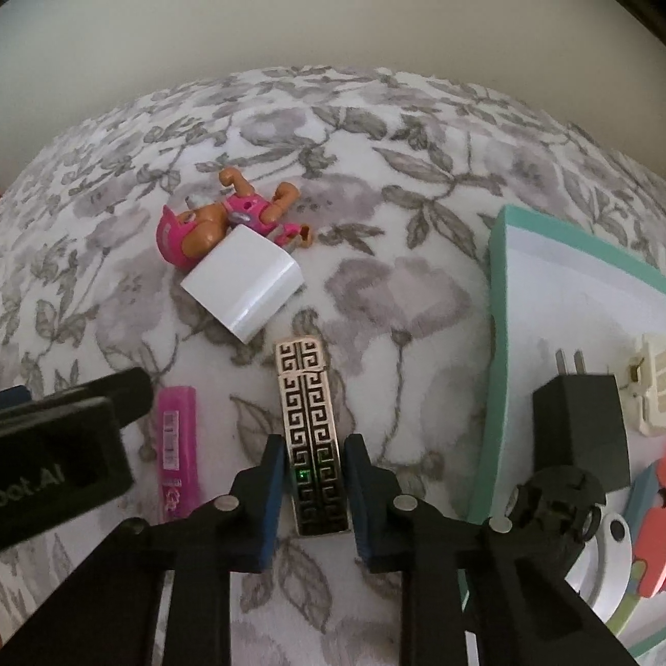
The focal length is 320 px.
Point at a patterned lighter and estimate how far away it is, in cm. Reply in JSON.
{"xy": [318, 493], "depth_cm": 10.7}
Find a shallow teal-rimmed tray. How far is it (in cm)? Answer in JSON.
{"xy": [549, 244], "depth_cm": 12.5}
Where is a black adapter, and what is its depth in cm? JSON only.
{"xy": [577, 410], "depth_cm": 8.5}
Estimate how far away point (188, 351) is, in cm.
14.7
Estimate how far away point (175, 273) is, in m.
0.166
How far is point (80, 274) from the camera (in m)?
0.184
